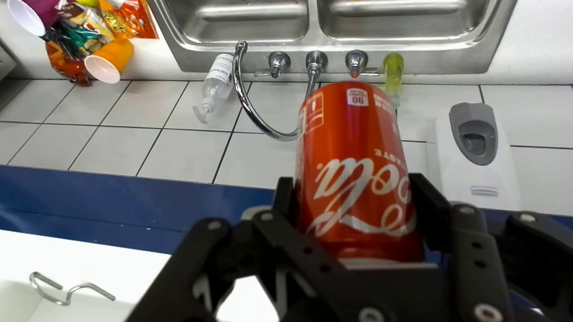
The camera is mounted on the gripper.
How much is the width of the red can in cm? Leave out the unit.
5.2
